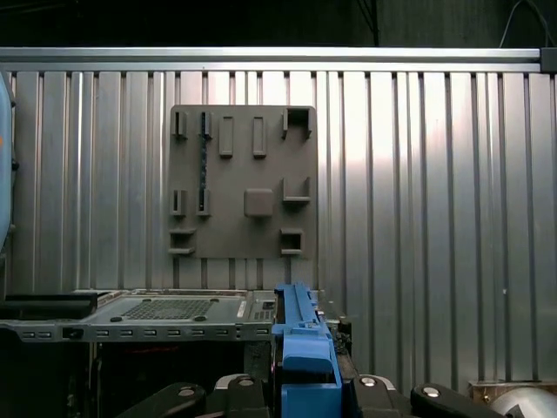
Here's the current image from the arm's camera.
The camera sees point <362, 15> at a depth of 51.3 inches.
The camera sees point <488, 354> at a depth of 19.3 inches.
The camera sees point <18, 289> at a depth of 18.9 inches.
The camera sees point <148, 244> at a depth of 19.1 inches.
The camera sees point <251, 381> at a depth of 4.4 inches.
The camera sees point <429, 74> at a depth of 19.8 inches.
